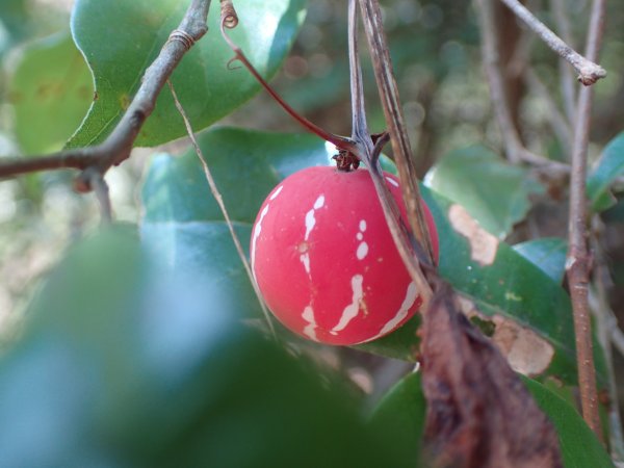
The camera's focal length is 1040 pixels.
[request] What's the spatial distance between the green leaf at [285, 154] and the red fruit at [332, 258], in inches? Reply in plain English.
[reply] Taking depth into account, the green leaf at [285, 154] and the red fruit at [332, 258] are 2 in apart.
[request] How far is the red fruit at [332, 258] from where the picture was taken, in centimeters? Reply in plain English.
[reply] Relative to the camera, the red fruit at [332, 258] sits at a depth of 12 cm.
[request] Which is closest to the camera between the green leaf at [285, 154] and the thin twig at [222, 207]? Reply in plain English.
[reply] Checking the green leaf at [285, 154] against the thin twig at [222, 207], the one with less depth is the thin twig.
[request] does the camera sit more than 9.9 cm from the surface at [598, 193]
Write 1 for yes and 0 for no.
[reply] 1
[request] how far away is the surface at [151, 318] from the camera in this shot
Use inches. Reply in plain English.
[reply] The surface at [151, 318] sits 4 in from the camera.
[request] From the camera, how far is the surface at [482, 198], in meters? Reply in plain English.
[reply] The camera is separated from the surface at [482, 198] by 0.20 m.
